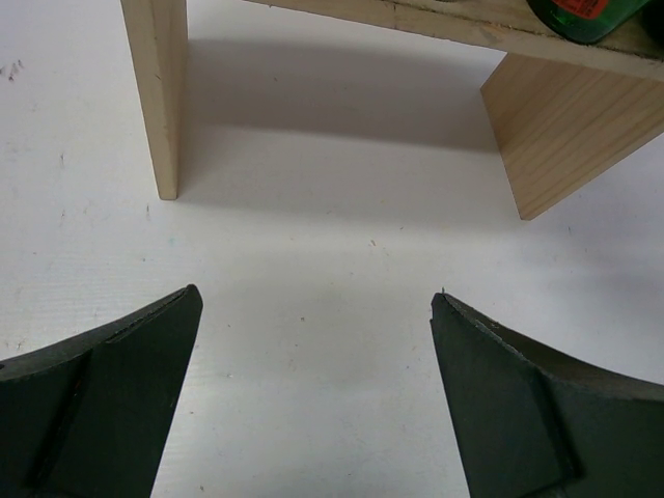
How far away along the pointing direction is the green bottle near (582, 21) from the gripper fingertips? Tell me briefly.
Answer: Approx. 166 millimeters.
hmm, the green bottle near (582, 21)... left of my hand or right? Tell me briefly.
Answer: Looks like right.
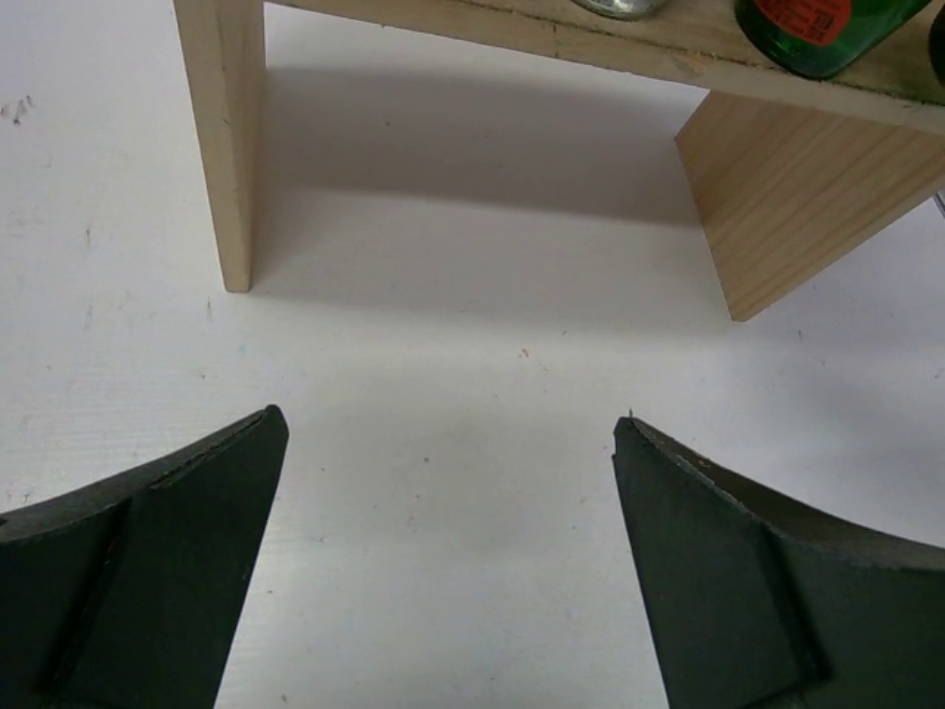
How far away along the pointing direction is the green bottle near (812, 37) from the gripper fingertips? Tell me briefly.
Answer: Approx. 168 millimeters.
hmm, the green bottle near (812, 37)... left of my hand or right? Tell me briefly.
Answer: Looks like right.
